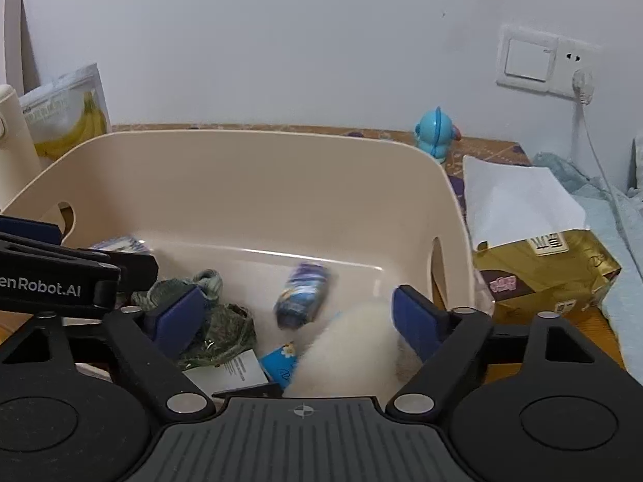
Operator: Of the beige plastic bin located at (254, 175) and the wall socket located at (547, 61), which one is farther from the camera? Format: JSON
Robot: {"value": "wall socket"}
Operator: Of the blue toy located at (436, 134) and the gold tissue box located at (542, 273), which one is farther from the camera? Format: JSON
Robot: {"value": "blue toy"}
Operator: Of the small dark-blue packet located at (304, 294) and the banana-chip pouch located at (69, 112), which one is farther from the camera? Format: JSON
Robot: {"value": "banana-chip pouch"}
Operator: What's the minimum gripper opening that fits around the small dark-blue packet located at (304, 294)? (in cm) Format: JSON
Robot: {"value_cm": 3.2}
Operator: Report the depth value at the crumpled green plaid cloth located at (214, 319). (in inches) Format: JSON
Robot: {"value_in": 9.7}
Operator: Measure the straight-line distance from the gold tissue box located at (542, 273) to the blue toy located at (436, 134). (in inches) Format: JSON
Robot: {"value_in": 10.0}
